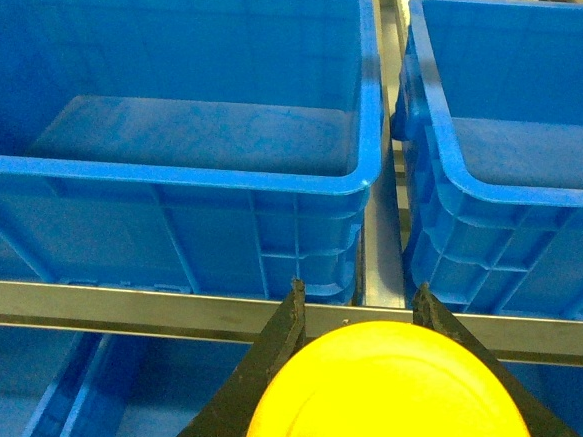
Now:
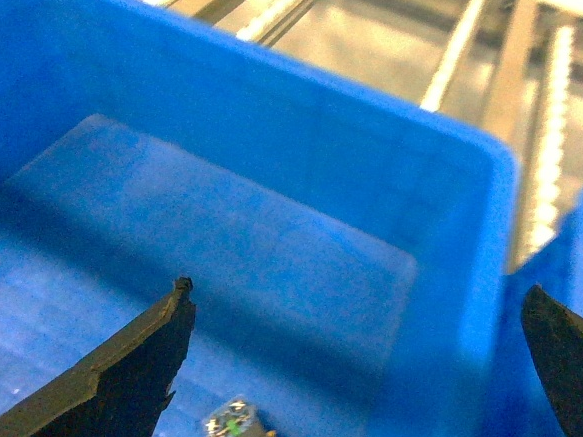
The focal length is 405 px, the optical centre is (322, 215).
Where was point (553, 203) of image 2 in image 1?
hidden
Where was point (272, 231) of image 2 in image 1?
[241, 123]
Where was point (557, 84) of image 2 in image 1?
[406, 8]
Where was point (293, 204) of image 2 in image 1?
[249, 105]
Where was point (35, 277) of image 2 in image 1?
hidden
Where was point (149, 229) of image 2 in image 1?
[153, 145]
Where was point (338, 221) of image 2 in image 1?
[283, 105]
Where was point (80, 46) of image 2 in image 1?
[62, 32]
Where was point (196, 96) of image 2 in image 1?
[160, 38]
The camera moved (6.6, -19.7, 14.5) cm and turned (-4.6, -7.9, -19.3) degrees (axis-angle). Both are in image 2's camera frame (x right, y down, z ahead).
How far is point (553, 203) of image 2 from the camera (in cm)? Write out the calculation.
Match in image 1: hidden, so can't triangulate
Depth ~ 46.1 cm
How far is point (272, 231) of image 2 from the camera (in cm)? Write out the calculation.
Match in image 1: (241, 123)
Lens distortion: small
Without the rotation = (241, 123) rotated by (4.6, 7.9, 19.3) degrees = (336, 77)
Parallax in y = 77 - 231 = -154 px
Pixels from centre = 77 - 215 = -138 px
Depth = (focal length * move down - pixels from centre * move ahead) / parallax = (405 * (-19.7) - (-138) * 14.5) / (-154) = (-7978.5 - (-2001)) / (-154) = -5977.5 / (-154) = 38.8 cm
